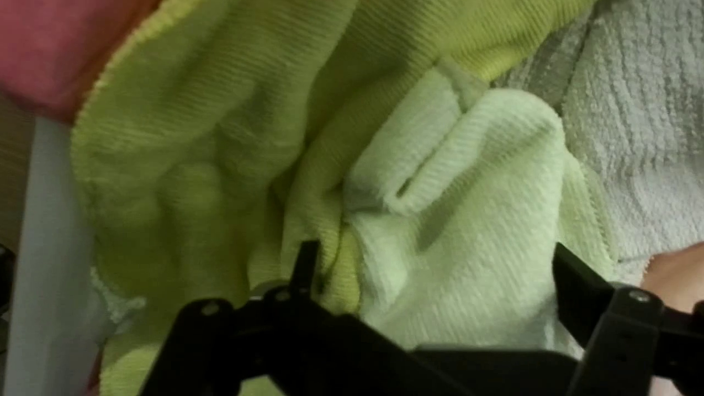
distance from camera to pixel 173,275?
166 mm

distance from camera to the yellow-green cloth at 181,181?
138 mm

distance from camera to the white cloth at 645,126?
148 mm

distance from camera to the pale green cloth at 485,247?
125 mm

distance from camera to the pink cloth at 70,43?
97 mm

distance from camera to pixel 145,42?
95 mm

